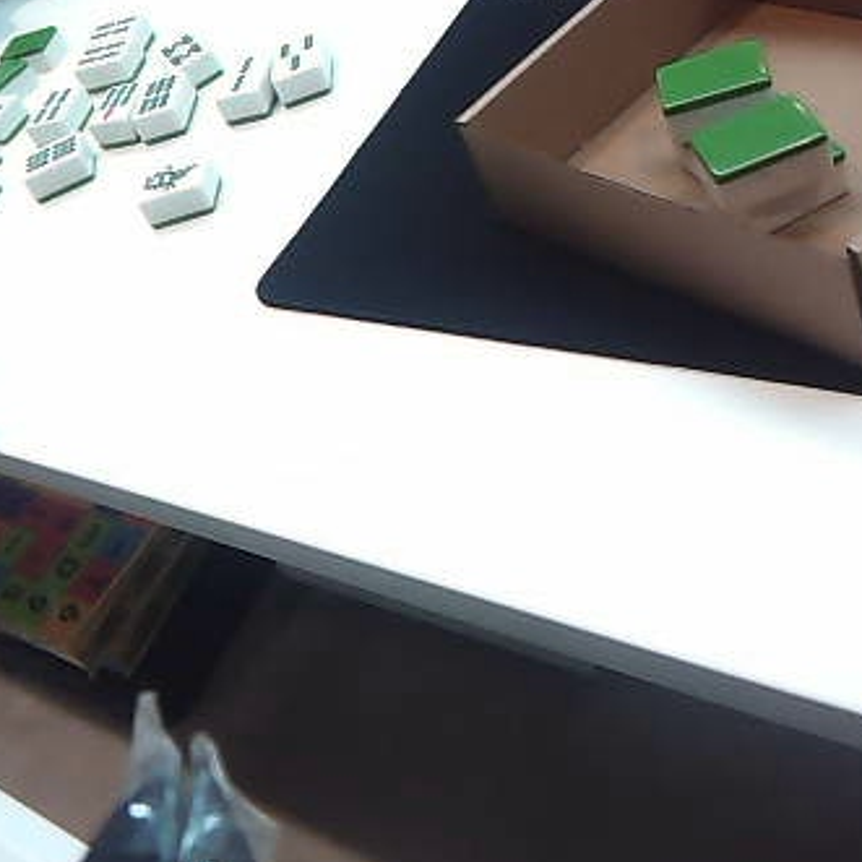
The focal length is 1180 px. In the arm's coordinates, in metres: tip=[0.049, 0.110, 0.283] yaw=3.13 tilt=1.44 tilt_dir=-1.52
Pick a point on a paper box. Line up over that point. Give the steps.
Paper box: pixel (798, 113)
Spot straight below the gripper: below the picture
Gap right in the picture: about 0.122 m
Gap up in the picture: about 0.365 m
Picture right, in the arm's axes = (cos(yaw), sin(yaw)) = (cos(3.13), sin(3.13)) = (-1.000, 0.012)
Picture up, in the arm's axes = (-sin(yaw), cos(yaw)) = (-0.012, -1.000)
Move = gap right * picture right + gap up * picture up = 0.122 * (-1.000, 0.012) + 0.365 * (-0.012, -1.000) = (-0.126, -0.364) m
New position = tip + move = (0.049, 0.110) + (-0.126, -0.364) = (-0.077, -0.254) m
Distance to move = sqrt((-0.126)^2 + (-0.364)^2) = 0.385 m
Lined up already (within 0.02 m)? 0.385 >= 0.02, so no
